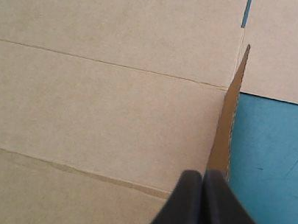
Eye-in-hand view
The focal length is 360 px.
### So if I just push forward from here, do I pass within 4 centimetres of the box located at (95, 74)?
No.

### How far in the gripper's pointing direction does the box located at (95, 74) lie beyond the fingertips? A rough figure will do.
23 centimetres.

